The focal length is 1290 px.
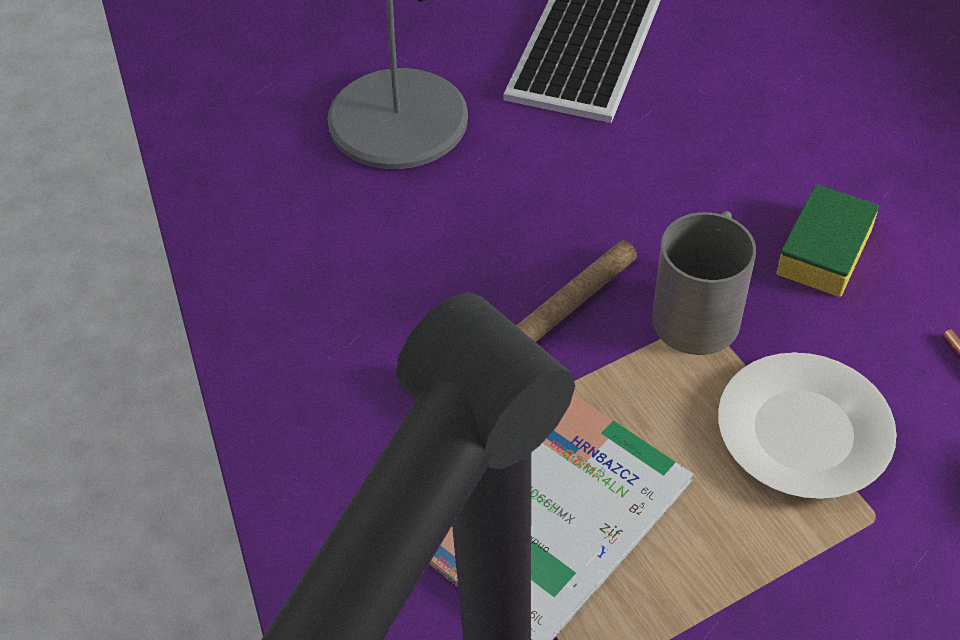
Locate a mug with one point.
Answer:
(698, 302)

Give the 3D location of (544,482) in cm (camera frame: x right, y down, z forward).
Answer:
(5.8, 14.7, 116.9)

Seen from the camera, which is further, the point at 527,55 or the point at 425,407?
the point at 527,55

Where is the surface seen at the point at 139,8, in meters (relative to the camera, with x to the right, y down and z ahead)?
(-0.431, -0.394, 1.631)

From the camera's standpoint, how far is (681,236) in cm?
125.3

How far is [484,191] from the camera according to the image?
1.416 metres

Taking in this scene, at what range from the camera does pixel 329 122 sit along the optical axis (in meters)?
1.470

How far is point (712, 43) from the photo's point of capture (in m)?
1.564

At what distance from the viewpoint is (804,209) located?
4.386 feet

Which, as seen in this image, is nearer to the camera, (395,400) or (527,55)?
(395,400)

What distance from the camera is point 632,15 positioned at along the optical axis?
157.4cm

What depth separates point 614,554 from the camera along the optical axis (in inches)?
44.15

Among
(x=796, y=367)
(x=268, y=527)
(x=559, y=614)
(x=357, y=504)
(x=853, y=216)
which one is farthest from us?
(x=853, y=216)

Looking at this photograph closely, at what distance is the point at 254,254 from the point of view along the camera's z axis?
1366 millimetres

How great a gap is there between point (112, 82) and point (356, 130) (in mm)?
1543

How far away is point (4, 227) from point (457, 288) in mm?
1535

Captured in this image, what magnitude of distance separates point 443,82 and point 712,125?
31.4cm

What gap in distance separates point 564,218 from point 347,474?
0.384 m
